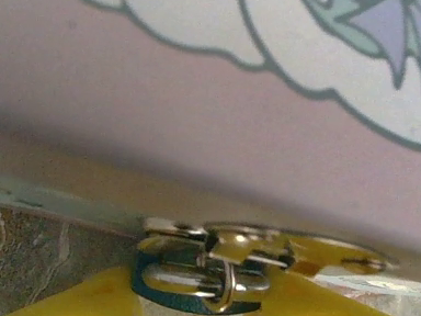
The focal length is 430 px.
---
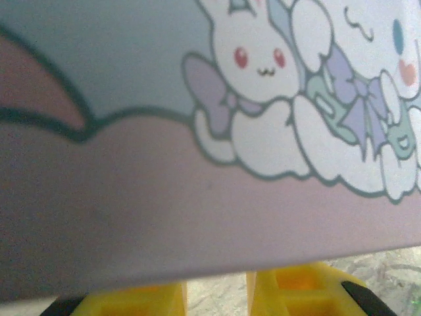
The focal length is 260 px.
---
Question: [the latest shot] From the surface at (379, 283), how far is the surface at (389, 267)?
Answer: 2.3 centimeters.

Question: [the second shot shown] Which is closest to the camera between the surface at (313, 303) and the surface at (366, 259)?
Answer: The surface at (313, 303).

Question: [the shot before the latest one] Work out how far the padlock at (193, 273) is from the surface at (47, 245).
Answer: 4.2 centimeters.

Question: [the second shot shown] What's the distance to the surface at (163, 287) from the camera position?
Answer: 6.1 centimeters.

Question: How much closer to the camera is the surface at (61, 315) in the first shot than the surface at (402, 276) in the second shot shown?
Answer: 18.0 centimeters.

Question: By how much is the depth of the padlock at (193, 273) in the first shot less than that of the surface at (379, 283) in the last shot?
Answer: 15.4 centimeters.

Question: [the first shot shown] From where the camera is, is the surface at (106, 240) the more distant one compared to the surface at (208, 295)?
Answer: Yes.

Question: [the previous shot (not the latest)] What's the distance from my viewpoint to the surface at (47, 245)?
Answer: 9.5 centimeters.

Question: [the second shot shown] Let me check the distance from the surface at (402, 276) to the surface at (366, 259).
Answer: 7.9 centimeters.

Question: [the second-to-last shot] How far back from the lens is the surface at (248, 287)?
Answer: 7.2 centimeters.

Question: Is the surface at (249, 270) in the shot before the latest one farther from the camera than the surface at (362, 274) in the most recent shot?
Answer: No.

